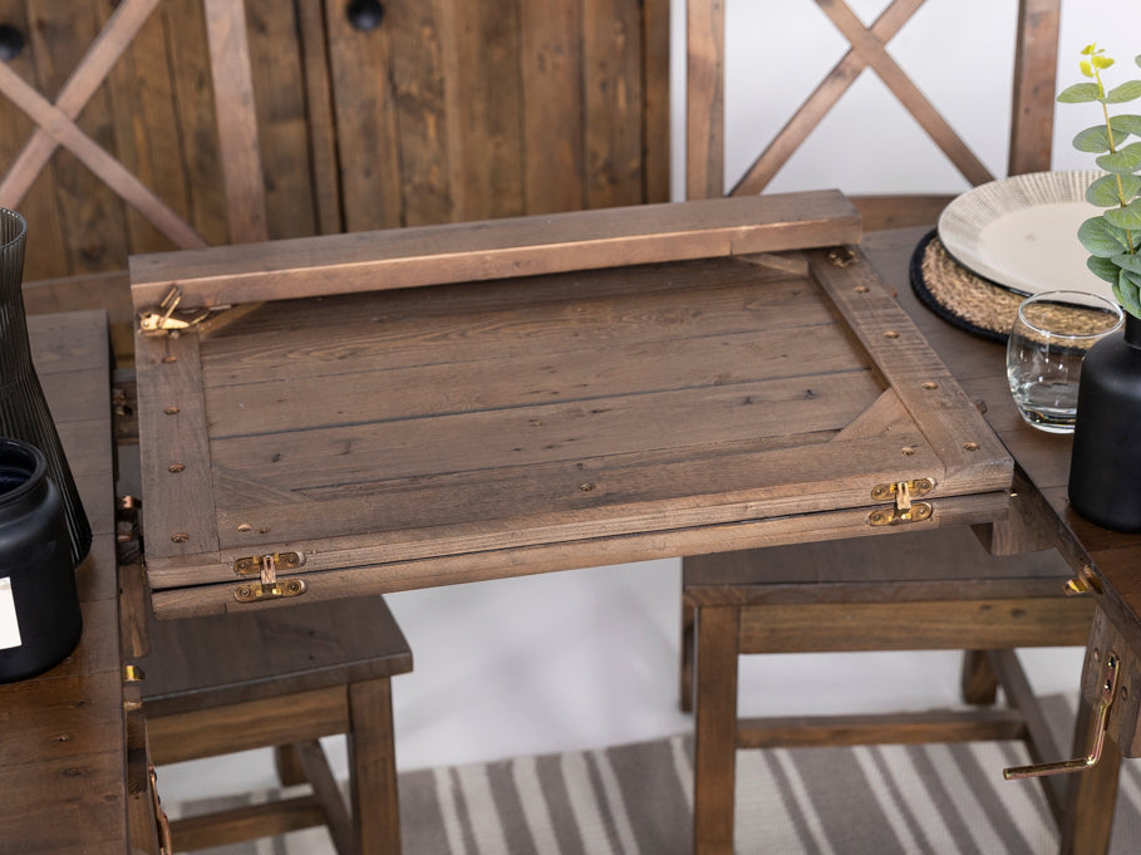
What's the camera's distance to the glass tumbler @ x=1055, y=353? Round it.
About 2.06 m.

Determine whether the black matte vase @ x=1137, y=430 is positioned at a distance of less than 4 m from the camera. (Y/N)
Y

